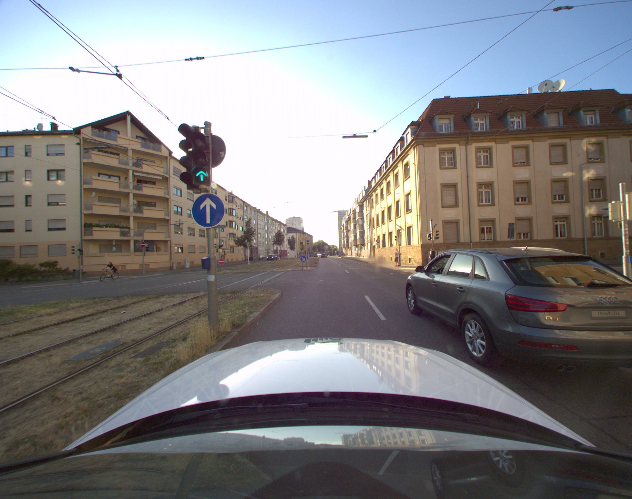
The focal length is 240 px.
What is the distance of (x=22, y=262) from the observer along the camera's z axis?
26.1 metres

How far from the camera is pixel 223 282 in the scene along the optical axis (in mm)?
12625

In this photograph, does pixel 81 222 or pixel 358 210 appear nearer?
pixel 81 222

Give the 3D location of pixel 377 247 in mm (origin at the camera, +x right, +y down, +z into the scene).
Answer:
(9246, -139, 38572)

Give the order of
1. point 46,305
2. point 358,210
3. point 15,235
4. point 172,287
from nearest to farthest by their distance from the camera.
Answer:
point 46,305 → point 172,287 → point 15,235 → point 358,210

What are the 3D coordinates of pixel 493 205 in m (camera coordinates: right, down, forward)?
(15.79, -3.88, 21.57)

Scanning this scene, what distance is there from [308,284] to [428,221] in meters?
15.5

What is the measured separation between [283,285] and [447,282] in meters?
7.90

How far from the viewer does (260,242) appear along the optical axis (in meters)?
76.7

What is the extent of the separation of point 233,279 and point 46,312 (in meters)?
7.90

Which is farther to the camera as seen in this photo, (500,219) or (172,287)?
(500,219)

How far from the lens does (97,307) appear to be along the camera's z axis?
7.08 m

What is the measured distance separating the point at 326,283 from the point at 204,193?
826 cm

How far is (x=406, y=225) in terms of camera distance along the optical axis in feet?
83.5

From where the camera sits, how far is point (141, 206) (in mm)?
28631

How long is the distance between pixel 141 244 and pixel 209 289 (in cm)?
2041

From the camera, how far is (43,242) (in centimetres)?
2619

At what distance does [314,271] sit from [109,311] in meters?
13.5

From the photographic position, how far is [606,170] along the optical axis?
21.5 meters

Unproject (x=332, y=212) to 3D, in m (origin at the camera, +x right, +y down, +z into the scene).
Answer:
(1.96, -5.92, 39.39)

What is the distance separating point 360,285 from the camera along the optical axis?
34.9ft

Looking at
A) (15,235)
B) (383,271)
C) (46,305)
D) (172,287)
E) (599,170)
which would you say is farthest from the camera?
(15,235)

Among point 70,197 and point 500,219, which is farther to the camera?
point 70,197
